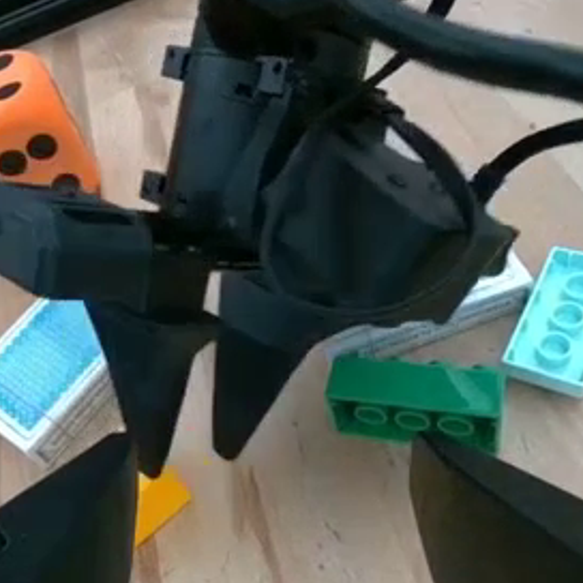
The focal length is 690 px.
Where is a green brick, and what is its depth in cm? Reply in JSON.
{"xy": [414, 397], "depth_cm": 25.7}
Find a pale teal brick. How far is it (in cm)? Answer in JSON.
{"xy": [566, 318], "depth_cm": 28.1}
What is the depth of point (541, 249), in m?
0.314
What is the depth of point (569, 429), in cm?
26.4
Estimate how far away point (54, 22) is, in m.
0.569
